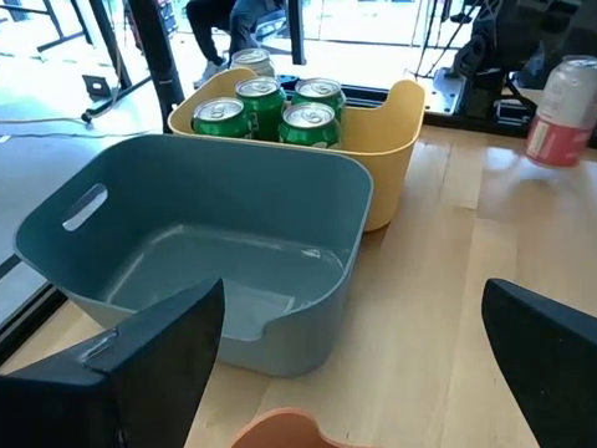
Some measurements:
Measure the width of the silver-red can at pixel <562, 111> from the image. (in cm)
6

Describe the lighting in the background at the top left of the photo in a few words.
Very bright and overexposed

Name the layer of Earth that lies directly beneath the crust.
The mantle

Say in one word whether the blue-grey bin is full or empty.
Empty

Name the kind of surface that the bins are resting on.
A light wooden tabletop

